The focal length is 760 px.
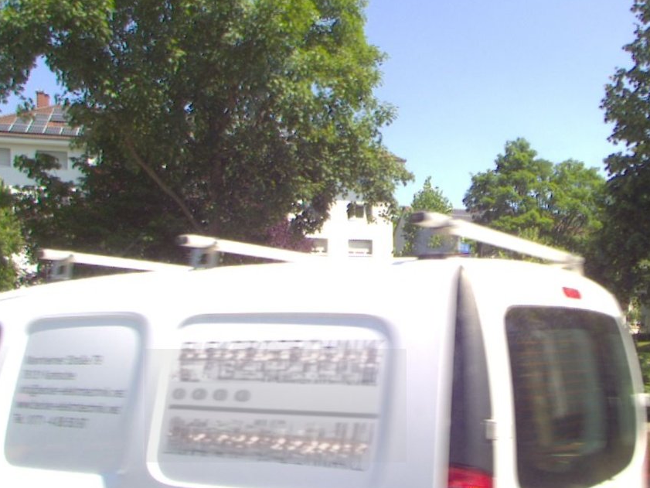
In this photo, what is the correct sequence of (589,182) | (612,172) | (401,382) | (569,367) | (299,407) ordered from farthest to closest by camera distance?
(589,182), (612,172), (569,367), (299,407), (401,382)

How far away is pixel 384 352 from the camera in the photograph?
2.06 m

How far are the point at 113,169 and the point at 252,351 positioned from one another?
55.6ft

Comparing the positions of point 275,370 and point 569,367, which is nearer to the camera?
point 275,370

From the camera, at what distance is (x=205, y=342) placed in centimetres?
246

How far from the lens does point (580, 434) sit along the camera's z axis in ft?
10.3

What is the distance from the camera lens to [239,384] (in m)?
2.31

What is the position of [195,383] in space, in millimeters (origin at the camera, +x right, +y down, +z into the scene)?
(-406, 427, 2405)

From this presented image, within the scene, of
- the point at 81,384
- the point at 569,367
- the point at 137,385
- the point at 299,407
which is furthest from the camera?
the point at 569,367

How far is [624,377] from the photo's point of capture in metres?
2.48

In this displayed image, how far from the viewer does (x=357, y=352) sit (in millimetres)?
2086

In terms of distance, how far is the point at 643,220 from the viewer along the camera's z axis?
45.7 feet

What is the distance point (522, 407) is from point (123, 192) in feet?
54.3

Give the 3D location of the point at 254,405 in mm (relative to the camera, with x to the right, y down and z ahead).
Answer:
(-204, 455, 2208)

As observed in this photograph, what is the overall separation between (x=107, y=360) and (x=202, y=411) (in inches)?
21.5

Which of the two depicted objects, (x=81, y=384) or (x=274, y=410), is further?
(x=81, y=384)

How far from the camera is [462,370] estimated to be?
1856mm

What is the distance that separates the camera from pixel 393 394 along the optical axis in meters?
2.00

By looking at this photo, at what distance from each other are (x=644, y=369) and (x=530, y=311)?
1157 millimetres

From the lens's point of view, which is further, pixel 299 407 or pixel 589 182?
pixel 589 182

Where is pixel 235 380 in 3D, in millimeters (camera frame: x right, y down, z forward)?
(-272, 402, 2317)

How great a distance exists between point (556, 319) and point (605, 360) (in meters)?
0.41

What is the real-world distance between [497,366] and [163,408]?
111 centimetres
